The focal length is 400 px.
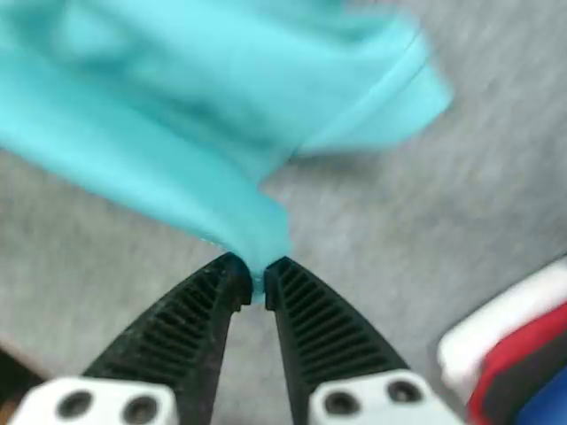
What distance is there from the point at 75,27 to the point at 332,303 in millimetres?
145

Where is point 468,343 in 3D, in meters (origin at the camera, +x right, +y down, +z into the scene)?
(0.101, 0.072, 0.215)

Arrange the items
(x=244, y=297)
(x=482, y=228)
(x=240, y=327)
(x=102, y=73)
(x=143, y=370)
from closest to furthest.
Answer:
(x=143, y=370), (x=244, y=297), (x=102, y=73), (x=482, y=228), (x=240, y=327)

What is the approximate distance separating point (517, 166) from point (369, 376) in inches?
6.09

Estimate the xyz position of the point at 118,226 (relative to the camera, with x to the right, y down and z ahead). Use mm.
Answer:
(-84, 9, 211)

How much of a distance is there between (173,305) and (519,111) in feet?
0.55

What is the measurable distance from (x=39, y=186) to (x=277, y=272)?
0.15 metres

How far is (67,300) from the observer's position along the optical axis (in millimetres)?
234

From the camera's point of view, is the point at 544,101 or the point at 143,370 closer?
the point at 143,370

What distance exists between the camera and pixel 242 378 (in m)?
0.26

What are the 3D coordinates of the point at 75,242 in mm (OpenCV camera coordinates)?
(-108, 18, 216)

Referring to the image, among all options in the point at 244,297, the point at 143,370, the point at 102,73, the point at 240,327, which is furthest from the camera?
the point at 240,327

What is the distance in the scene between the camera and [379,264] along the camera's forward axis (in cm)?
21.7

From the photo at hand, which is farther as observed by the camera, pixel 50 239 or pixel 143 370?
pixel 50 239

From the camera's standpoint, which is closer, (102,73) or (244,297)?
(244,297)

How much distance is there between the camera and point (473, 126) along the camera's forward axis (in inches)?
7.21

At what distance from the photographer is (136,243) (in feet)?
0.71

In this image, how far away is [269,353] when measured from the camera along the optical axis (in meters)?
0.25

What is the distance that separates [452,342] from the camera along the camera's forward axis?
219mm

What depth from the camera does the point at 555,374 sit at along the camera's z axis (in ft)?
0.55

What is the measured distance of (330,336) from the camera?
94 mm

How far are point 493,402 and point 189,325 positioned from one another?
0.16 m

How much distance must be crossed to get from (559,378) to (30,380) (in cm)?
29.8
